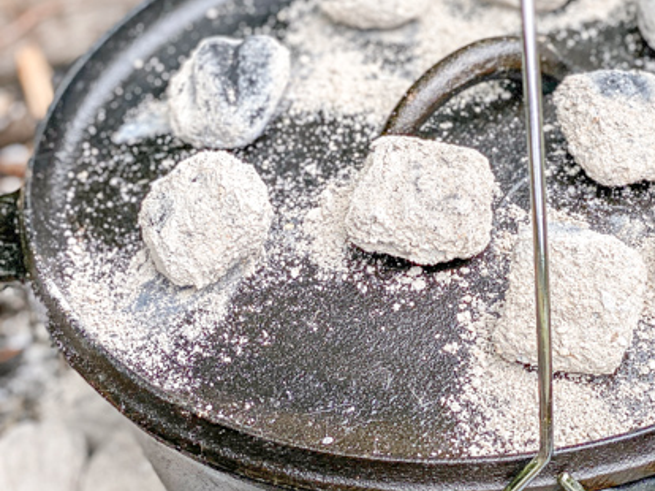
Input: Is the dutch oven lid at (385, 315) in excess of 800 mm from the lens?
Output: no
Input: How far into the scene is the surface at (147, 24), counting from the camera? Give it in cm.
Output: roughly 66.0 cm
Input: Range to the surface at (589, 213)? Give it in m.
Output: roughly 0.563 m
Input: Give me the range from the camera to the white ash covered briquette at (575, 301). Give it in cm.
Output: roughly 52.2 cm
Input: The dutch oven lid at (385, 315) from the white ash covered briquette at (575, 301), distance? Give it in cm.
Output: roughly 6.6 cm
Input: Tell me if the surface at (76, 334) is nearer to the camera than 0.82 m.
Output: yes
